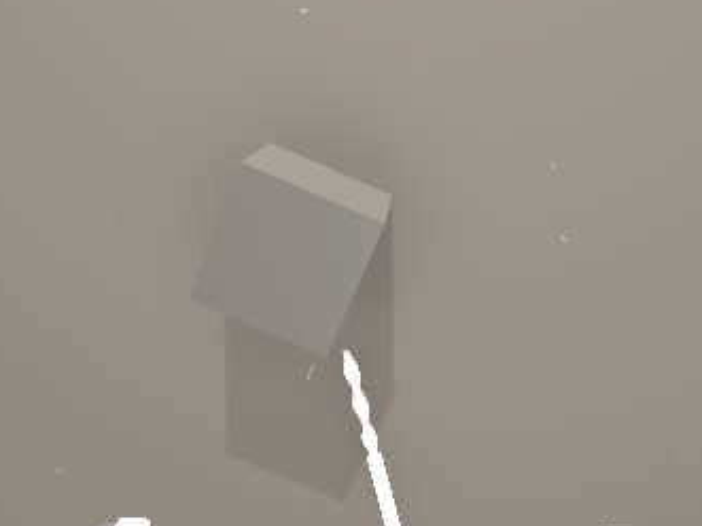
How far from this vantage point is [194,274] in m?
0.32

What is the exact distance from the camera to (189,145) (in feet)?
1.01

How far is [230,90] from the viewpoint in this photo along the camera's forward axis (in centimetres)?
30.1

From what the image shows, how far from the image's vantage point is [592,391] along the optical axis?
0.32m

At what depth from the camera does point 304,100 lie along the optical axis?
0.30 metres
